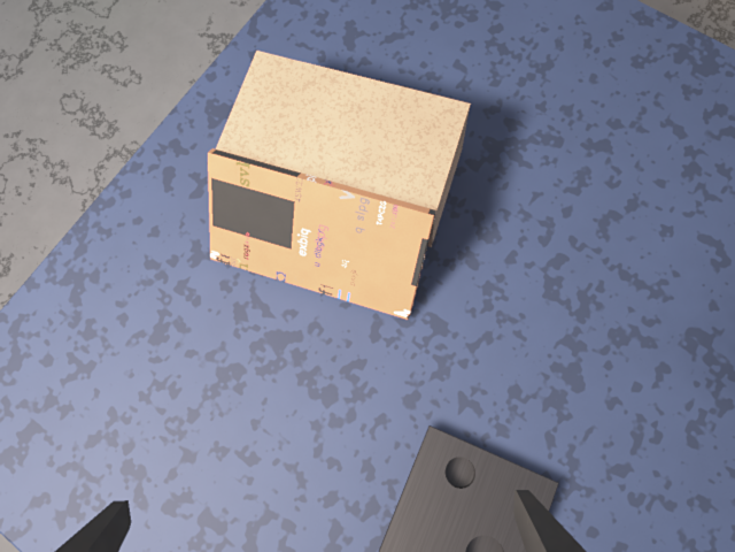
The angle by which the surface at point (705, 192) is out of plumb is 90°.
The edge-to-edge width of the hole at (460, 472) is 2 cm.
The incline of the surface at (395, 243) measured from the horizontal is 51°.
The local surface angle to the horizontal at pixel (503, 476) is 0°.
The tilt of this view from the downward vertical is 15°.
